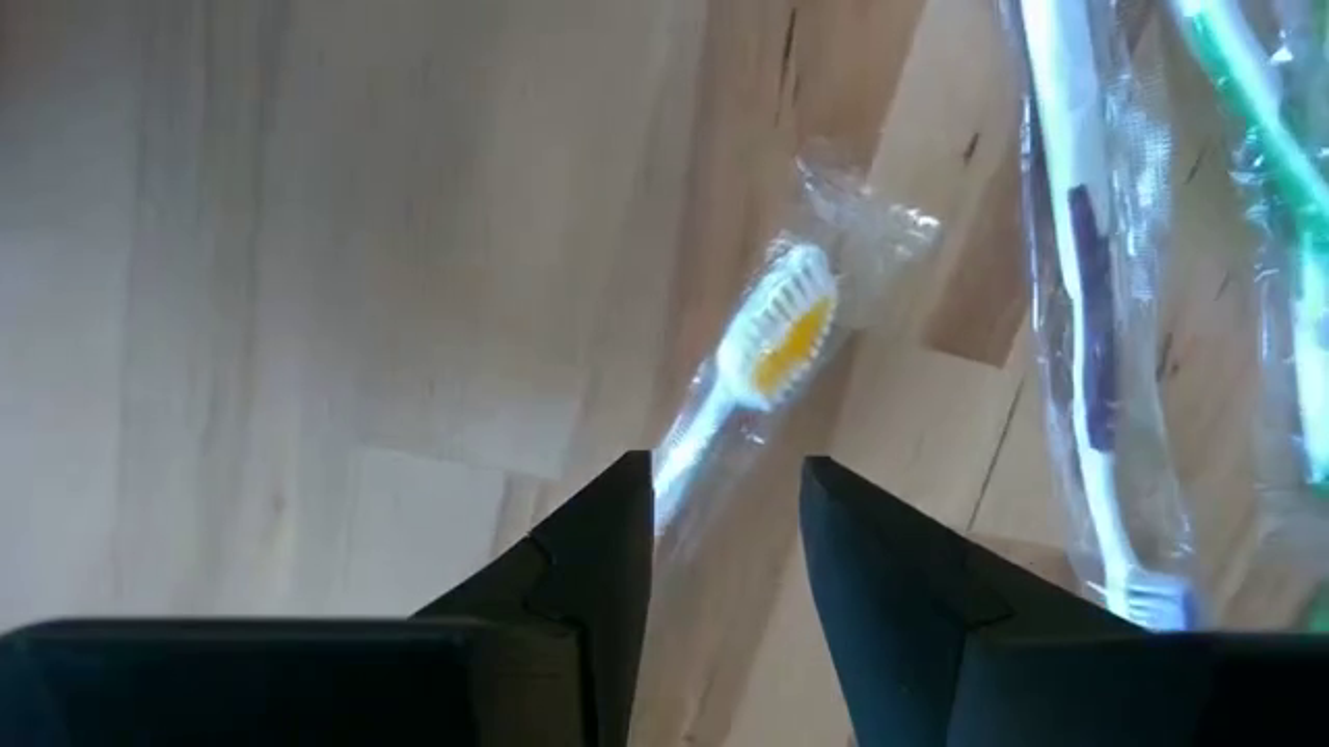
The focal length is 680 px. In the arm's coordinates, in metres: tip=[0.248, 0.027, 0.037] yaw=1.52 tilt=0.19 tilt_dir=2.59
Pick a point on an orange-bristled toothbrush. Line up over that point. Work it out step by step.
Orange-bristled toothbrush: pixel (752, 378)
Going straight down, the gripper lands at: (702, 440)
Gap right in the picture ≈ 0.007 m
Gap up in the picture ≈ 0.015 m
Picture right, in the arm's axes = (cos(yaw), sin(yaw)) = (cos(1.52), sin(1.52)) = (0.051, 0.999)
Picture up, in the arm's axes = (-sin(yaw), cos(yaw)) = (-0.999, 0.051)
Move = gap right × picture right + gap up × picture up = 0.007 × (0.051, 0.999) + 0.015 × (-0.999, 0.051) = (-0.015, 0.008) m
Target = tip + move = (0.248, 0.027) + (-0.015, 0.008) = (0.233, 0.035) m
Distance to move = √((-0.015)² + 0.008²) = 0.017 m
Lined up before moving (within 0.02 m)? 0.017 < 0.02, so yes
